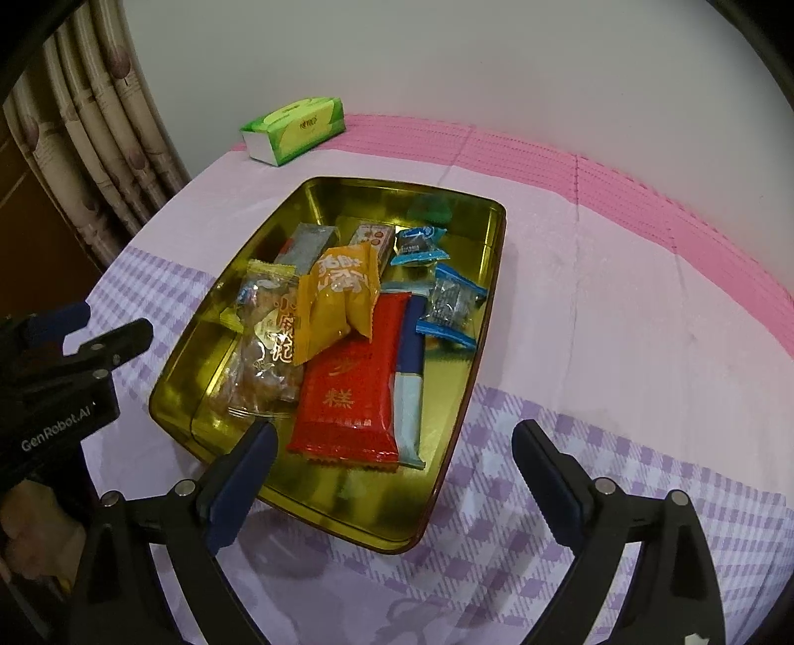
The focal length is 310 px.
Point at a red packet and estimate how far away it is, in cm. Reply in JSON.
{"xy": [352, 391], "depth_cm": 16.0}
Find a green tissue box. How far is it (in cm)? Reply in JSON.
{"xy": [295, 129], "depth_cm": 33.0}
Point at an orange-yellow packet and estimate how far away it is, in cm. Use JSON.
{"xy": [337, 297], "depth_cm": 15.1}
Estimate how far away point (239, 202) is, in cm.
31.5
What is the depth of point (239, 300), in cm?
18.8
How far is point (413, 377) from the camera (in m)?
0.174
